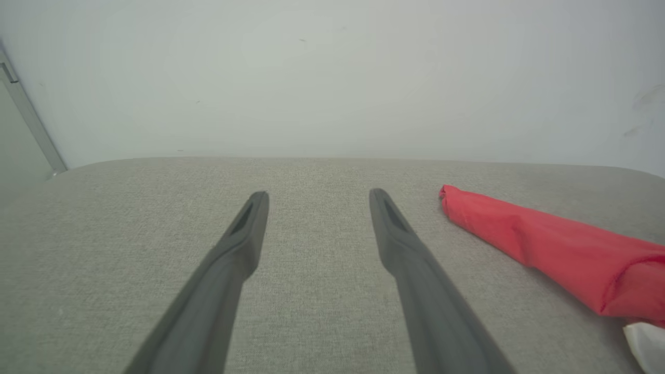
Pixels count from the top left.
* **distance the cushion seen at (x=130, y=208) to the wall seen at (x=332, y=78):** 388 millimeters.
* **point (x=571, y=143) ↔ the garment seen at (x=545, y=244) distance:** 594 millimeters.
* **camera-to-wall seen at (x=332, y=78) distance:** 495 millimeters.
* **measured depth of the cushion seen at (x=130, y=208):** 277 millimeters.
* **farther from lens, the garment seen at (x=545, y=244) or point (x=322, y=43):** Point (x=322, y=43).
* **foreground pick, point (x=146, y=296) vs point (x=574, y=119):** Point (x=146, y=296).
